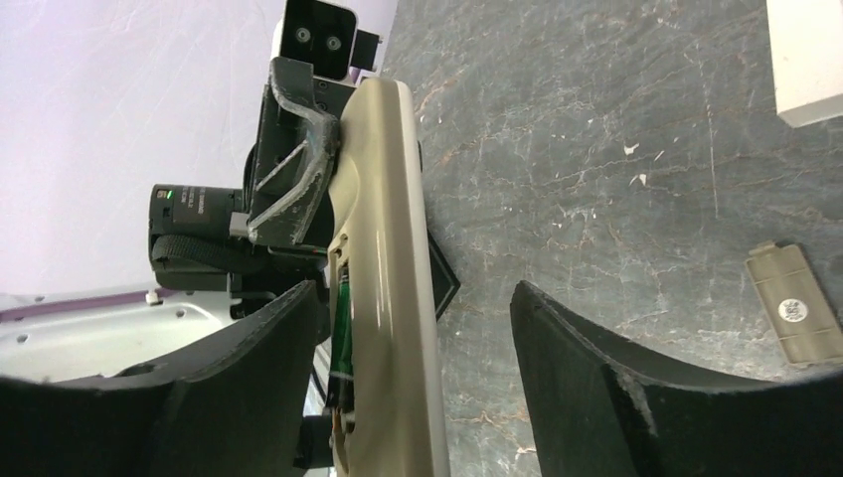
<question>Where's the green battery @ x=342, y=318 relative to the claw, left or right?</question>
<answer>left</answer>
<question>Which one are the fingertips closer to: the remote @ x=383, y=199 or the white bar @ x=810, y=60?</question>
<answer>remote</answer>
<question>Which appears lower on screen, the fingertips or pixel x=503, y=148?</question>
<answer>the fingertips</answer>
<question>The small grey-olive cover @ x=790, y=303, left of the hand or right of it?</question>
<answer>right</answer>
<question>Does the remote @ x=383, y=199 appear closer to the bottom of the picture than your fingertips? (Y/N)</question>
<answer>N</answer>
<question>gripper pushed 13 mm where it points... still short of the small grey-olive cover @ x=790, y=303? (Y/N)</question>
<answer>Y</answer>
